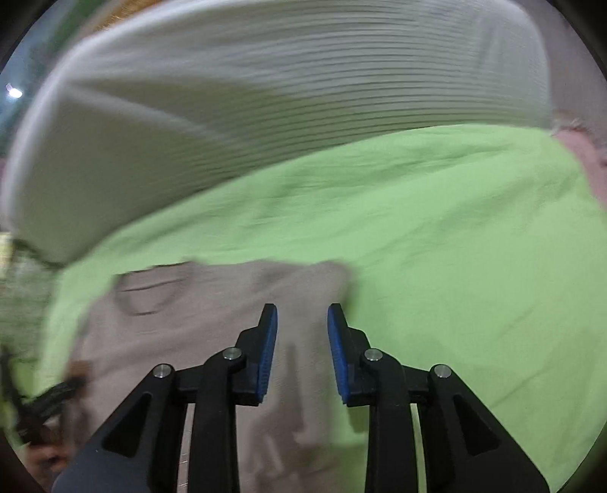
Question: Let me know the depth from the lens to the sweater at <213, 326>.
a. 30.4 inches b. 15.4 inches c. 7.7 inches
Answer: c

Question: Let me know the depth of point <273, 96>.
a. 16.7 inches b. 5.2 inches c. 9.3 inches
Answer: c

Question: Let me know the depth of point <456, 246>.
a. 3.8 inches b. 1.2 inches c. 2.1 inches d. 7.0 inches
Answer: d

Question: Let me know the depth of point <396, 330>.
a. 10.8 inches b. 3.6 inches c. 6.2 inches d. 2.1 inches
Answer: c

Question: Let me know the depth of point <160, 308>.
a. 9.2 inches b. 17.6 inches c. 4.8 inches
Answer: a

